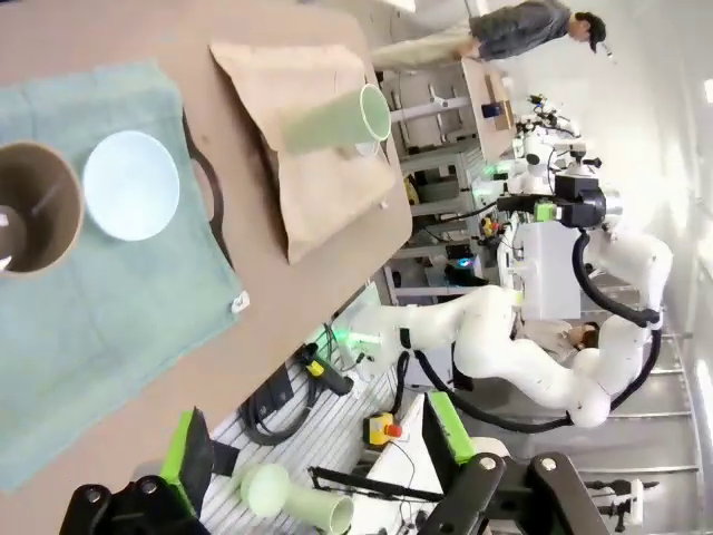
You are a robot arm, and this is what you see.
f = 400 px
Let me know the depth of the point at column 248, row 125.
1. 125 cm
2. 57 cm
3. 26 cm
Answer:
2.
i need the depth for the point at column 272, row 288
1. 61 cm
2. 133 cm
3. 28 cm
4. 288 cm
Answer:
1.
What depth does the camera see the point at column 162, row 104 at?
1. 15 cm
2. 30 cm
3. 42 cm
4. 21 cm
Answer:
3.
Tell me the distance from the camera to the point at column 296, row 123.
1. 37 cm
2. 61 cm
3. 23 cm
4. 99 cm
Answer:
2.
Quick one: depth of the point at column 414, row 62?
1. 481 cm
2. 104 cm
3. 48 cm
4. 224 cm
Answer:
4.
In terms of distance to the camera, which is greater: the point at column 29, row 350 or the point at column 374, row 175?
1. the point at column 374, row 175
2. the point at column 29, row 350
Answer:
1.
